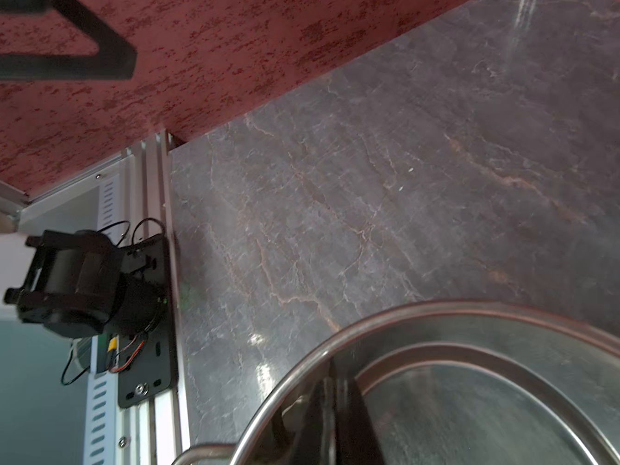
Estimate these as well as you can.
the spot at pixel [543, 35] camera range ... 0.411 m.
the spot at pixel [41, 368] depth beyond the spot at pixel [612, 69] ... 0.080 m.
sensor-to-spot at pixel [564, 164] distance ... 0.334 m.
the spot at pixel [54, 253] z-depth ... 0.301 m.
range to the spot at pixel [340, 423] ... 0.077 m.
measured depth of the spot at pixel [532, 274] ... 0.301 m.
